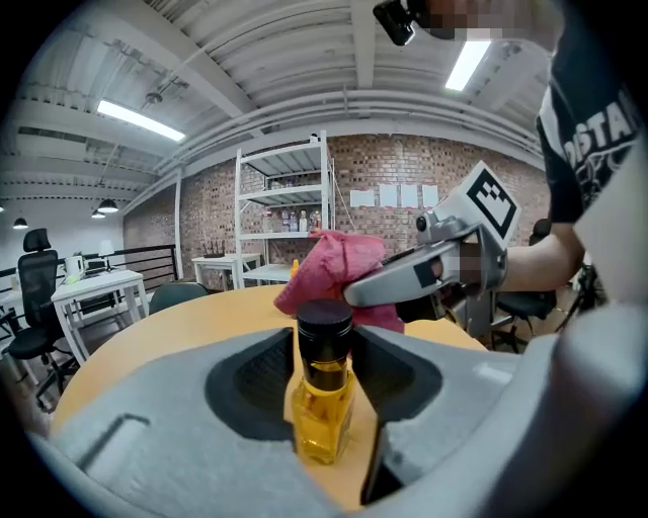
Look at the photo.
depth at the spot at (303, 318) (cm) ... 7.5
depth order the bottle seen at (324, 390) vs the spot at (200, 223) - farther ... spot at (200, 223)
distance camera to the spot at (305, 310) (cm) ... 8.1
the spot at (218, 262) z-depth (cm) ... 162.2
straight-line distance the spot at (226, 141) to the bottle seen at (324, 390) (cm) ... 324.7
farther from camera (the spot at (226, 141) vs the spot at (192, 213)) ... spot at (192, 213)
